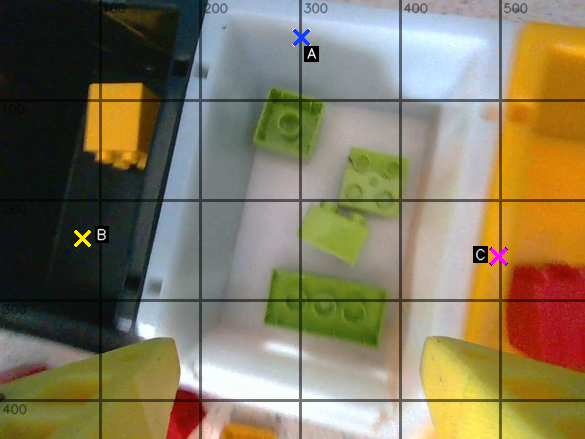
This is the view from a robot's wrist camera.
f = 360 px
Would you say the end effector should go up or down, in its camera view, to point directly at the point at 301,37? up
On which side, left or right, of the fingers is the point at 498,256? right
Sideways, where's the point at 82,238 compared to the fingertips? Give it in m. 0.139 to the left
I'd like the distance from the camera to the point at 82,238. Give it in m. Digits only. 0.230
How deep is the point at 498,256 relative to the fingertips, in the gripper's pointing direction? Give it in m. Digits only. 0.037
